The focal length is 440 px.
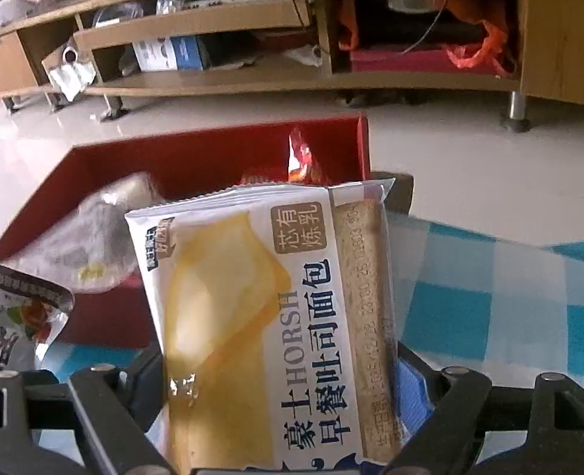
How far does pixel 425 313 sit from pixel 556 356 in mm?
94

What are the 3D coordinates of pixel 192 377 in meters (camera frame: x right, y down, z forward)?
(-0.029, 0.041, 0.124)

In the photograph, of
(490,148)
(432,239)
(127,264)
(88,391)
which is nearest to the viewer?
(88,391)

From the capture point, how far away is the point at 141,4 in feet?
3.215

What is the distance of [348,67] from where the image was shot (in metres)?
0.917

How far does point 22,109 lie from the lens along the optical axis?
63.71 inches

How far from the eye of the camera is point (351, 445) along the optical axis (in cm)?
11.7

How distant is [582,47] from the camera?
24.59 inches

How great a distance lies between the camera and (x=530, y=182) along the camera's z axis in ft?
2.499

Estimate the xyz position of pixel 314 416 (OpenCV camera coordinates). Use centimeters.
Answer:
(0.7, 5.1, 12.0)

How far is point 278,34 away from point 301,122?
81.3cm

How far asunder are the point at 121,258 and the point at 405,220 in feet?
0.737

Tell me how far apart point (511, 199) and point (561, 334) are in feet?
1.807

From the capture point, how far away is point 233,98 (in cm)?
118.8

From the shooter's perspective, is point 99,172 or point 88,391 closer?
point 88,391

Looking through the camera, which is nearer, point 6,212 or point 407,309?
point 407,309

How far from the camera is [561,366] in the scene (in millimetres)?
232

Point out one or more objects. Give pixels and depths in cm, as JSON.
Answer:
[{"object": "HORSH toast bread pack", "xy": [266, 323], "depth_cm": 12.8}]
